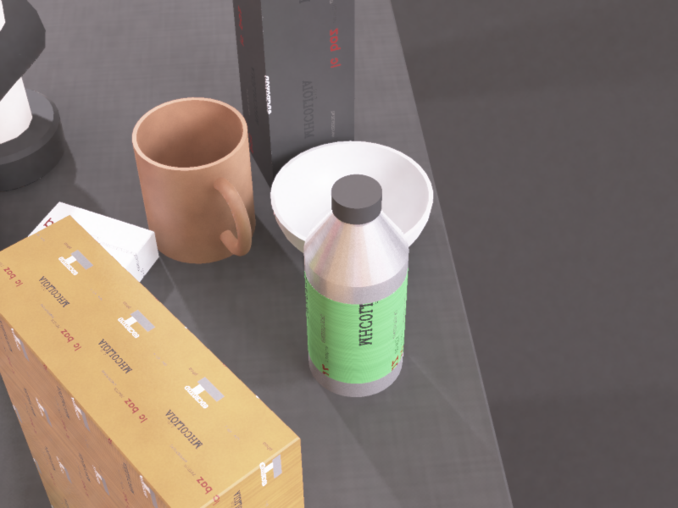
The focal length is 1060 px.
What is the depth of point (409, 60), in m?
2.045
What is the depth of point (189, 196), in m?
0.747
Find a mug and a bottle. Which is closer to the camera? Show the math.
Mug: at (199, 192), depth: about 74.5 cm
Bottle: at (356, 291), depth: about 63.3 cm
Compare the depths: 63.3 < 74.5
Closer to the camera: bottle
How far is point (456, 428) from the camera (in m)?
0.690
